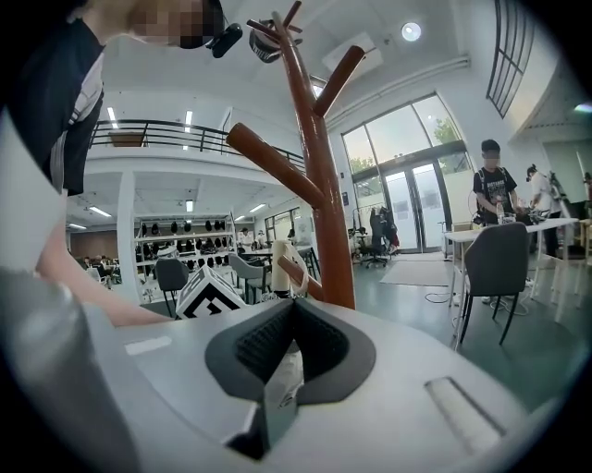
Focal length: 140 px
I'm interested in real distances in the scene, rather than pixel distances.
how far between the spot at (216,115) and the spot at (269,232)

4.7 m

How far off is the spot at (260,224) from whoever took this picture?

5.9 m

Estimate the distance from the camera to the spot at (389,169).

3.3 m

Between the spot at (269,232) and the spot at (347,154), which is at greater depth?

the spot at (269,232)

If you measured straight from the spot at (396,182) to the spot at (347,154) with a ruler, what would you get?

1.8 m

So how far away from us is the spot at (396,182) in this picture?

3.2 m

